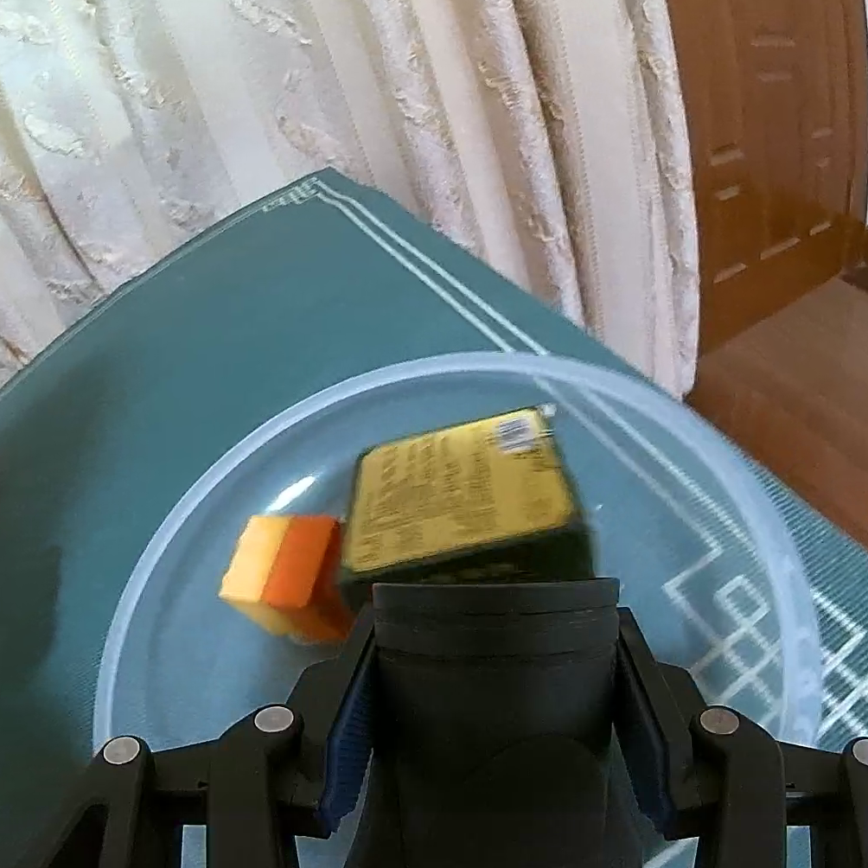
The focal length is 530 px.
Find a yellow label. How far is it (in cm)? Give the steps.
Location: (462, 490)
Endpoints: (350, 516), (558, 464)
Span in the image = sqrt((558 - 350)^2 + (516 - 464)^2) = 214 px
Physical span ≈ 6.1 cm
Depth = focal length * physical span / span in the image = 530 * 6.1 / 214 = 15.1 cm
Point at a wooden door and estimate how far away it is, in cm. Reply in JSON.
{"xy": [769, 110], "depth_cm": 86.0}
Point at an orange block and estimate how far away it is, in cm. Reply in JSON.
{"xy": [290, 568], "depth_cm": 15.5}
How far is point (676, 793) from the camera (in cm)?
6.5
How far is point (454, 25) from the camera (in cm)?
46.4
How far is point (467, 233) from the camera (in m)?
0.659
